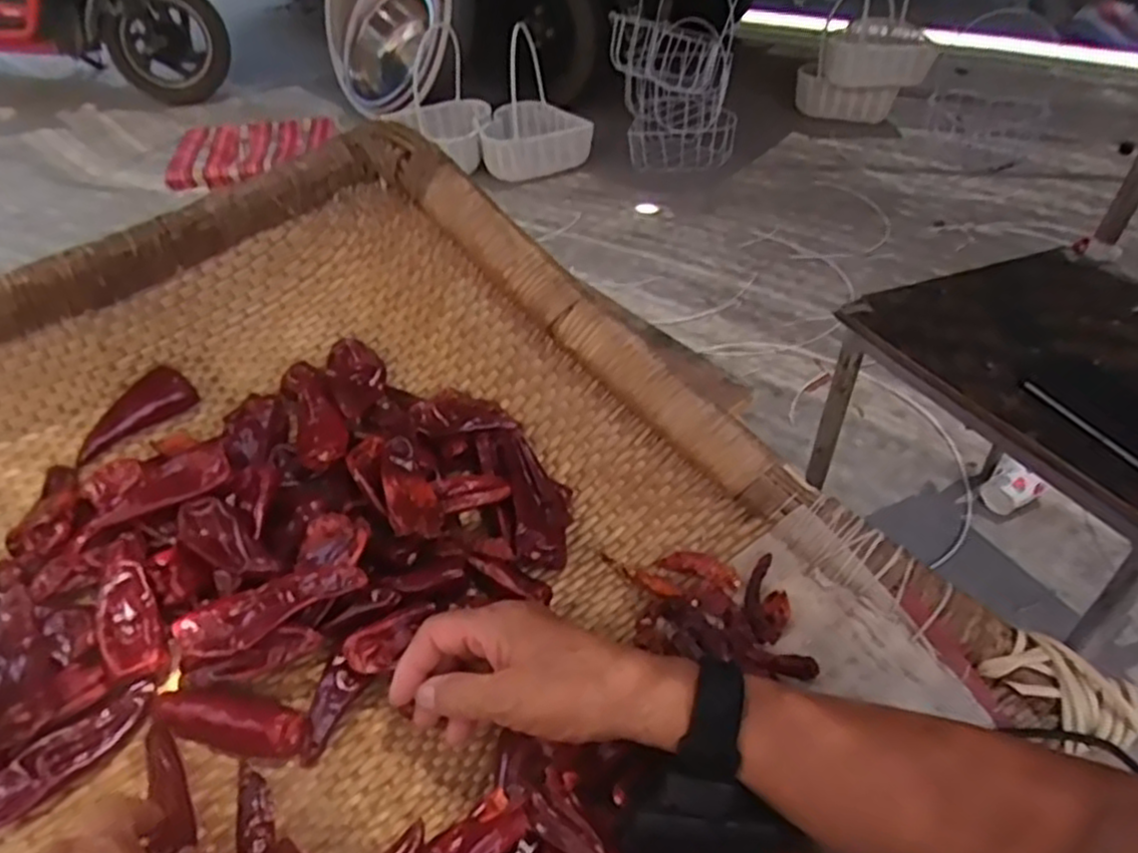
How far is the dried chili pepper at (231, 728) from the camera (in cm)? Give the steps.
Endpoints: (154, 702), (307, 740)
Physical size ~ 8.9 cm
Size in the image = sqrt((307 - 154)**2 + (740 - 702)**2) = 158 px
Focal length ~ 760 px
Distance from the camera = focal length * physical size / size in the image = 760 * 8.9 / 158 = 42.8 cm
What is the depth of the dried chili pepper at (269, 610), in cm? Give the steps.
Endpoints: (176, 646), (364, 571)
Physical size ~ 11.6 cm
Size in the image = sqrt((364 - 176)**2 + (646 - 571)**2) = 202 px
Distance from the camera = focal length * physical size / size in the image = 760 * 11.6 / 202 = 43.6 cm
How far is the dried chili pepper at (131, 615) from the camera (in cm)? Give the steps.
Endpoints: (121, 535), (153, 675)
Physical size ~ 8.6 cm
Size in the image = sqrt((153 - 121)**2 + (675 - 535)**2) = 144 px
Distance from the camera = focal length * physical size / size in the image = 760 * 8.6 / 144 = 45.4 cm
